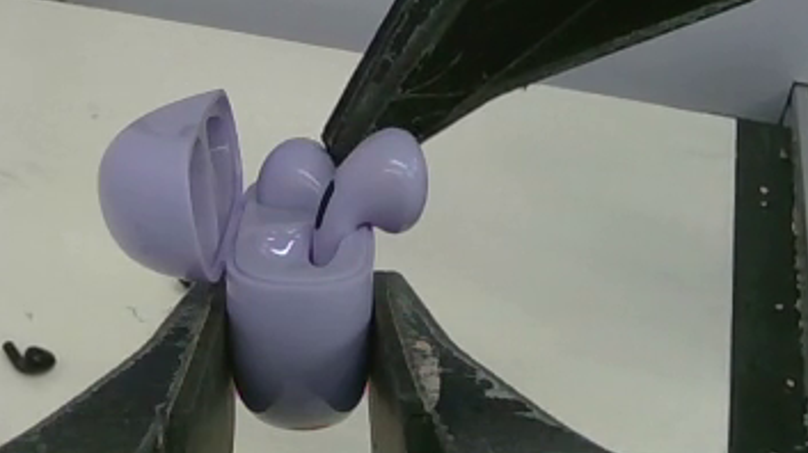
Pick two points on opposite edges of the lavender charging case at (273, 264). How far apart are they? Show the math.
Actual size ~ 4.7 cm
Opposite edges: (152, 113), (365, 380)
Size in pixels = sqrt((365 - 152)**2 + (380 - 113)**2) = 342 px
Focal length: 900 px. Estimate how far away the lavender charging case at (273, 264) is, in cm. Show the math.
Depth = focal length * actual size / size in pixels = 900 * 4.7 / 342 = 12.4 cm
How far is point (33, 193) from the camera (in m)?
0.59
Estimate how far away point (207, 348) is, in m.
0.11
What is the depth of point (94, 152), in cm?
63.8
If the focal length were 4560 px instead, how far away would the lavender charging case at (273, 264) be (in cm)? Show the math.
Depth = focal length * actual size / size in pixels = 4560 * 4.7 / 342 = 62.7 cm
